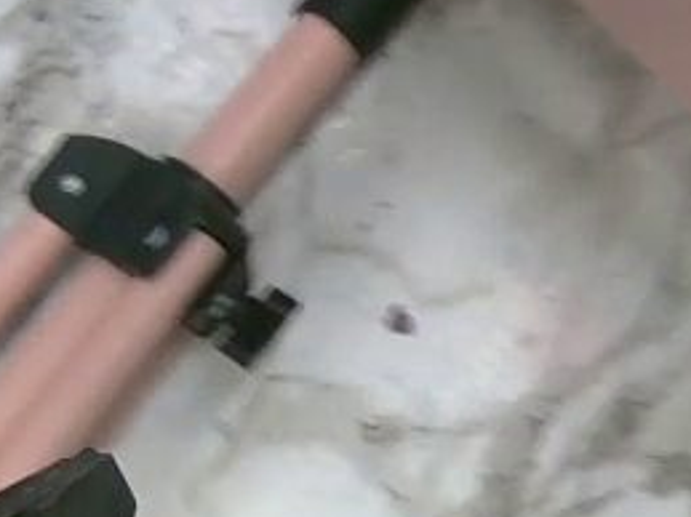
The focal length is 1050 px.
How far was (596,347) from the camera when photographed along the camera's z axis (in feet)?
1.074

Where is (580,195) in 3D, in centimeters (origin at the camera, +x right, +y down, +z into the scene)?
(7.5, -2.0, 32.8)

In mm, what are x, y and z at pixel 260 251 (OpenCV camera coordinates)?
(-24, -1, 309)

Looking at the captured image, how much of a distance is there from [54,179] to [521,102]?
0.464 ft

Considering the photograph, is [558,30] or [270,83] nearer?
[270,83]

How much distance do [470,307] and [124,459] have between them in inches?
4.37

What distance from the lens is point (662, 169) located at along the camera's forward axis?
1.097 ft

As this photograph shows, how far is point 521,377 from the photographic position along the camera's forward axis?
1.057ft

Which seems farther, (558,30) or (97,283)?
(558,30)

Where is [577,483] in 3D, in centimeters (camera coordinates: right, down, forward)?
(7.4, 7.2, 32.4)

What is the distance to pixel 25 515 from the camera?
0.122 metres

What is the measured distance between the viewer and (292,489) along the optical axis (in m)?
0.307

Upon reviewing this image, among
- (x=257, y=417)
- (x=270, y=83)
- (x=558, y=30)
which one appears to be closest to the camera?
(x=270, y=83)

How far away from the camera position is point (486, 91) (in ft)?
1.063

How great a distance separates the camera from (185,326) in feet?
0.865

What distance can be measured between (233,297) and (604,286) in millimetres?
129

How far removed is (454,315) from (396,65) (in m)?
0.077

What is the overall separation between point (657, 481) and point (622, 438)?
1.9cm

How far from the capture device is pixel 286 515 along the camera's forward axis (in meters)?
0.307

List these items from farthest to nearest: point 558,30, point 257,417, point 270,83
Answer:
point 558,30 → point 257,417 → point 270,83

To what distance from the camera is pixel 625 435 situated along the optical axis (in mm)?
328

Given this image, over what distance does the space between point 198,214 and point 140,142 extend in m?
0.064
